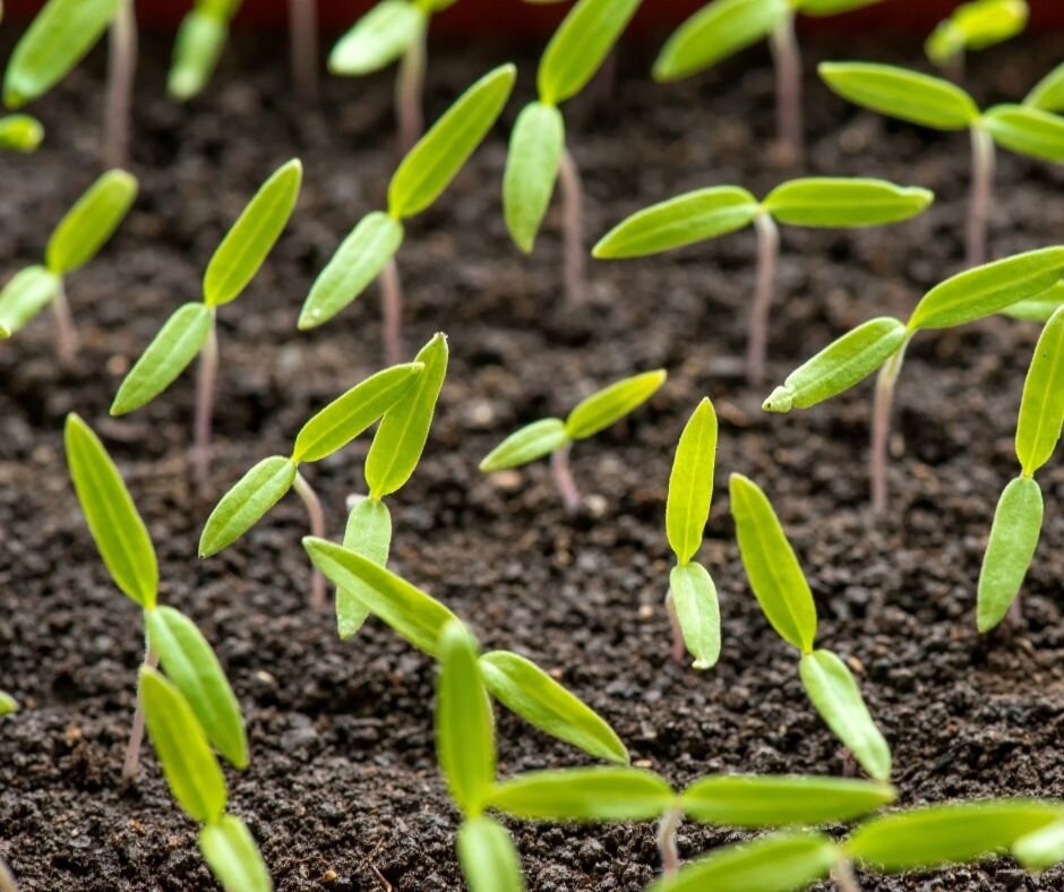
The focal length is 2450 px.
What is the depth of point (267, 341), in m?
0.326
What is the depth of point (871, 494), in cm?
29.5
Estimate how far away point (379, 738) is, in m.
0.269
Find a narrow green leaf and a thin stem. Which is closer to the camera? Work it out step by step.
Narrow green leaf: at (782, 799), depth ≈ 20.7 cm
Thin stem: at (762, 297), depth ≈ 30.4 cm
Compare the depths: 20.7 < 30.4
Answer: narrow green leaf
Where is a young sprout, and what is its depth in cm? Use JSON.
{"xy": [142, 590], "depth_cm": 23.3}
